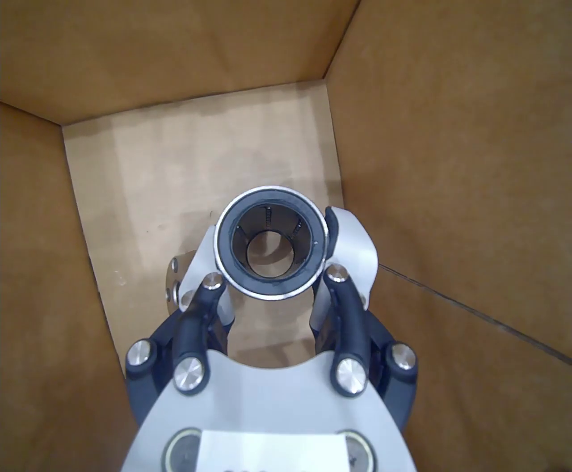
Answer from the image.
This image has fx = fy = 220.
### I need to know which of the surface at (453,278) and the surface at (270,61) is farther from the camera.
surface at (270,61)

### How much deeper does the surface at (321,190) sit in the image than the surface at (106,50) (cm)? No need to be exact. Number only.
7

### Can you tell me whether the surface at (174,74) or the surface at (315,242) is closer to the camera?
surface at (315,242)

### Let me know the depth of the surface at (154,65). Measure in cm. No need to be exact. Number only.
12

